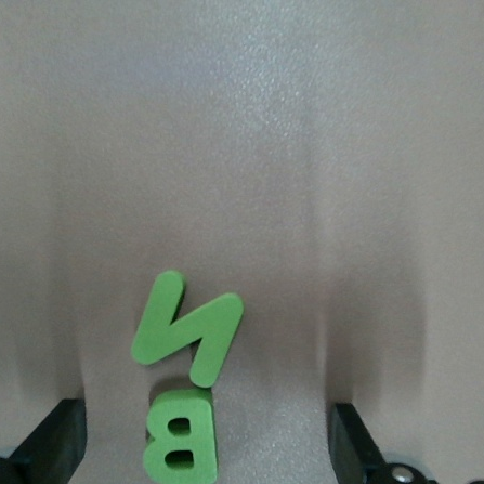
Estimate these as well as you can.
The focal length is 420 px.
How do I get my jaws over to the small green letter at column 180, row 457? Need all three directions. Measure in centimeters. Round it.
left by 1, down by 0 and back by 2
